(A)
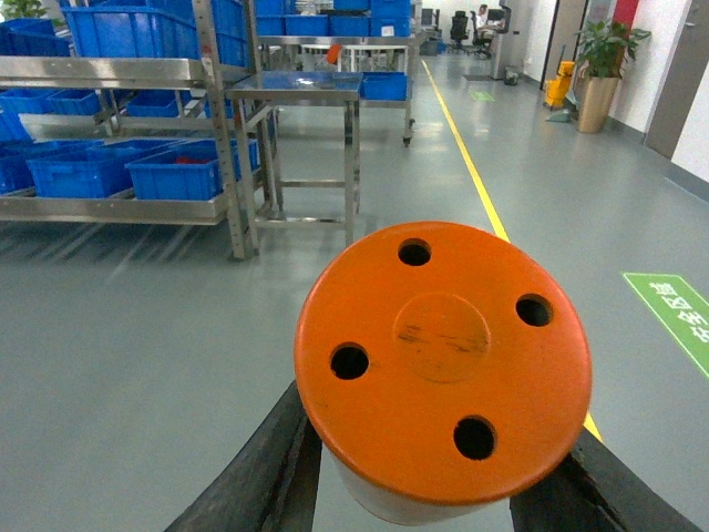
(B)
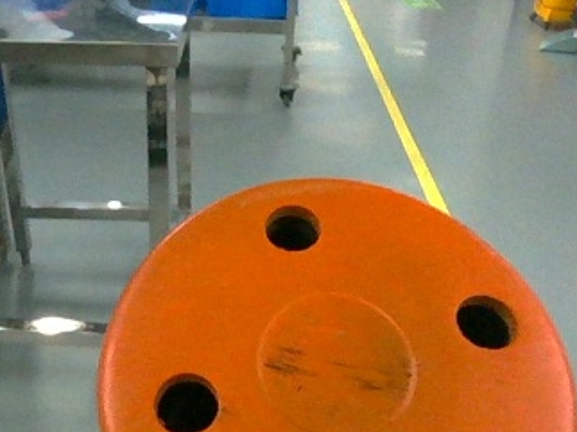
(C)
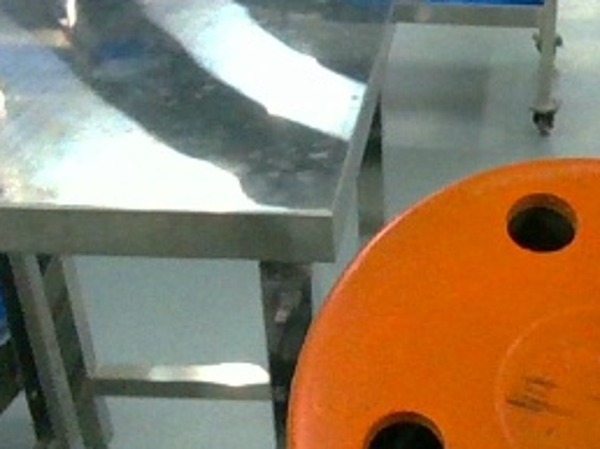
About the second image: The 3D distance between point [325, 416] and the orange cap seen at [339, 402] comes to 0.2 centimeters.
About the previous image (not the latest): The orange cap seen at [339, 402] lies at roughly 6.5 centimeters from the camera.
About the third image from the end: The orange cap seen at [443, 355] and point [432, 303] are 0.8 centimeters apart.
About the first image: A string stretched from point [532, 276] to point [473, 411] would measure 2.2 centimeters.
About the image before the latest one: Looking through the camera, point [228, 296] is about 6.6 centimeters away.
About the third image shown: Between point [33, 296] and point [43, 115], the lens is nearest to point [43, 115].
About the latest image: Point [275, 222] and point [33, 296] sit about 83.2 centimeters from each other.
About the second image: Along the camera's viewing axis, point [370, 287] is 6.7 centimeters out.
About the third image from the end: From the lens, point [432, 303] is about 6.6 centimeters away.
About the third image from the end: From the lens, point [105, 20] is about 153.0 centimeters away.
